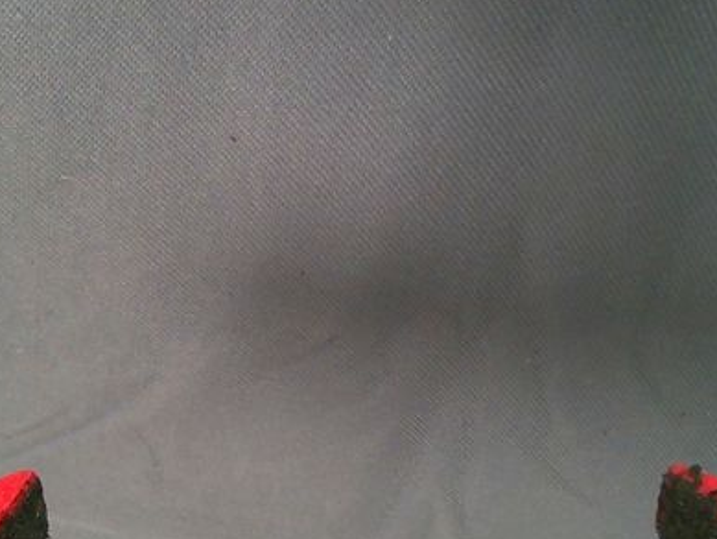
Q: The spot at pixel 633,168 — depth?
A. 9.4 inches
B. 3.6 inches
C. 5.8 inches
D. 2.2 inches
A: C.
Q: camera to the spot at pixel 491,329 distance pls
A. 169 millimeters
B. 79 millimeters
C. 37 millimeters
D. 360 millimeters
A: A.
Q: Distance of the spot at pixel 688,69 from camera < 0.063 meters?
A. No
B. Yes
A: A.
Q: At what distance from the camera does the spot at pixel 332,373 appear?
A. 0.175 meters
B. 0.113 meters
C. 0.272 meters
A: A.
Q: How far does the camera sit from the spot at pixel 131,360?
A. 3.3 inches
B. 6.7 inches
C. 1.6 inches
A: B.
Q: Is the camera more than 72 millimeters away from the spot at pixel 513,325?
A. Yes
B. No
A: A.
